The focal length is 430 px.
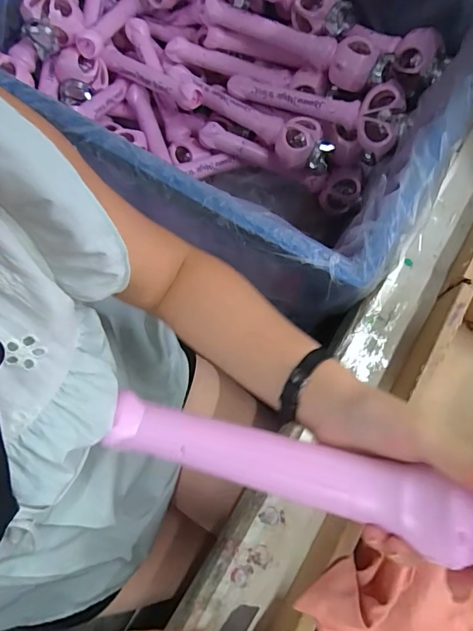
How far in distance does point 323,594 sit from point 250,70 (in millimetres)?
826

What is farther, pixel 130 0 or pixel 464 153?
pixel 130 0

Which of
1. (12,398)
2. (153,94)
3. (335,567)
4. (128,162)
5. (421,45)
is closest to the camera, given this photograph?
(12,398)

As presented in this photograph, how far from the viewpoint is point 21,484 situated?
28.3 cm

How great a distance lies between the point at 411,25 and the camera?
739 mm

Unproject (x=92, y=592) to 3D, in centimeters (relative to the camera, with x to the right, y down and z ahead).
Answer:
(-14.7, 27.2, 44.7)

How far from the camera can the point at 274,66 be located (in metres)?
0.813

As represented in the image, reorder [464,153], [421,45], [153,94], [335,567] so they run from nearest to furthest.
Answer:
[335,567] < [464,153] < [421,45] < [153,94]

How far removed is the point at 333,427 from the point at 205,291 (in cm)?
14.6

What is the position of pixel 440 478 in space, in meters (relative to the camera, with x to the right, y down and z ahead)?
(0.111, 0.088, 0.254)

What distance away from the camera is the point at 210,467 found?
1.019 ft

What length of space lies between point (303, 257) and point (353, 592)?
0.275 metres

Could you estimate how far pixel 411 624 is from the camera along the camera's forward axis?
35.7 cm

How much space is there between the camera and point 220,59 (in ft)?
2.664

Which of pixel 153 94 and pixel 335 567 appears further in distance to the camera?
pixel 153 94

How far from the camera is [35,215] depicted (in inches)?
7.85

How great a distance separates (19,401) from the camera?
0.853 feet

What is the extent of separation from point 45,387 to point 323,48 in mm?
750

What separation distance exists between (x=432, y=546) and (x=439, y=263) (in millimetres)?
306

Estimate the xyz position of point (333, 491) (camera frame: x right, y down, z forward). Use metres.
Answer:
(0.058, 0.105, 0.278)

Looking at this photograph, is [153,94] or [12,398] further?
[153,94]

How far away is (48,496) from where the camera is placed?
0.301m

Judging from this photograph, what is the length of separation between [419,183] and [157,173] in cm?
27.3
